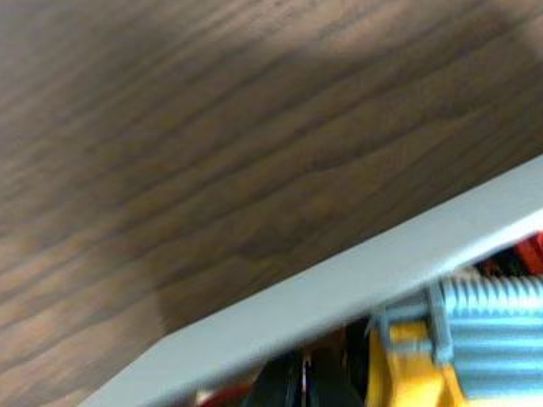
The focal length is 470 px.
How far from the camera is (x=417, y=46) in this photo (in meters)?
0.176

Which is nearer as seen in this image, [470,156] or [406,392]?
[406,392]

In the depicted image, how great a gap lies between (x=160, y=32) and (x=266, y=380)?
0.148 metres

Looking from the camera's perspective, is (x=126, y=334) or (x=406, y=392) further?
(x=126, y=334)

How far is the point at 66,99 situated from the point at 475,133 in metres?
0.158

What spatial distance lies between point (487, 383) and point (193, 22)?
0.159m

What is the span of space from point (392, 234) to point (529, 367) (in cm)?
7.2

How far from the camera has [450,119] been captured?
0.571 ft

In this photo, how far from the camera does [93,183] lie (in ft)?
0.600

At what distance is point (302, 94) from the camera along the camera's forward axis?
17.8 centimetres

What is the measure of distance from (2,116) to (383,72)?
149mm

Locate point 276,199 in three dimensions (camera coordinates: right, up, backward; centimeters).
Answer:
(0.2, 0.2, -17.8)

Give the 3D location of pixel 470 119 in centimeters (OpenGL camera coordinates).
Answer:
(7.6, 3.2, -17.3)

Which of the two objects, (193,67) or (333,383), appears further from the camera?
(193,67)

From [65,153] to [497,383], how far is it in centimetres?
16.6

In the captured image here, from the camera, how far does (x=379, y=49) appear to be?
0.580 feet

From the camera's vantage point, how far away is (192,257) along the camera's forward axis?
17.9 cm

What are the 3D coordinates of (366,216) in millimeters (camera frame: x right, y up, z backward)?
(36, -5, -175)

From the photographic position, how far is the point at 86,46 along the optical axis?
0.185 metres

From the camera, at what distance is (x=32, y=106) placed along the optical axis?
0.185m

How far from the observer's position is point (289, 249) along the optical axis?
177 mm
